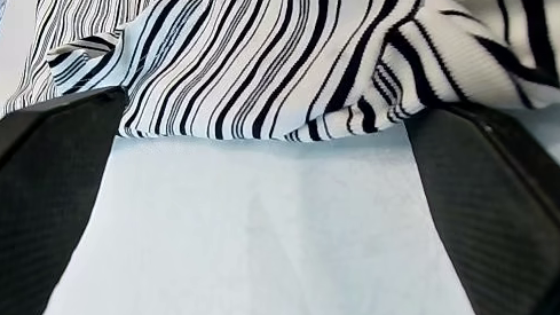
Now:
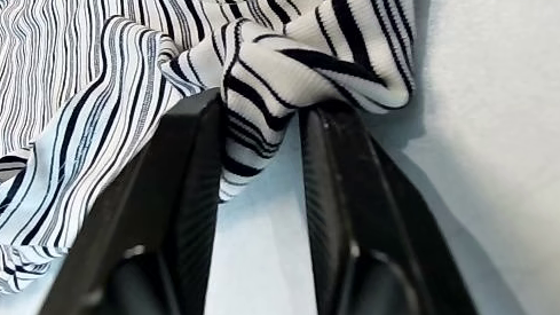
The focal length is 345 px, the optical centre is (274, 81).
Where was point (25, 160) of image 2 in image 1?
[111, 44]
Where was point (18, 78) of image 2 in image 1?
out of view
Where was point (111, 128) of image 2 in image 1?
[196, 34]
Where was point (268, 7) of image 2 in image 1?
out of view
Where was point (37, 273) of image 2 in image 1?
hidden
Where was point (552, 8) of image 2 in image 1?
out of view
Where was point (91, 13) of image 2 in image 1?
out of view
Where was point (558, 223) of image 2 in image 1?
out of view
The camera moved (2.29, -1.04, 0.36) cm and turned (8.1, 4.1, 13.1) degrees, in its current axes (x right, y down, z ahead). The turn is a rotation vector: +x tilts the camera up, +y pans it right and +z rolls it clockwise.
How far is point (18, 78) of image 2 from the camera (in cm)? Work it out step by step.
In image 1: out of view, so can't triangulate
Depth by eye ≈ 29.3 cm
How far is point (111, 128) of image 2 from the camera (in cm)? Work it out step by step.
In image 1: (196, 34)
Lens distortion: small
With the camera's turn undone = (196, 34) rotated by (-8.1, -4.1, -13.1) degrees = (167, 104)
Shift in x = 167 - 111 = 56 px
Pixels from centre = 167 - 274 = -107 px
Depth = (focal length × move right - pixels from centre × move ahead) / shift = (345 × 2.29 - (-107) × 0.36) / 56 = (790.05 - (-38.52)) / 56 = 828.57 / 56 = 14.8 cm
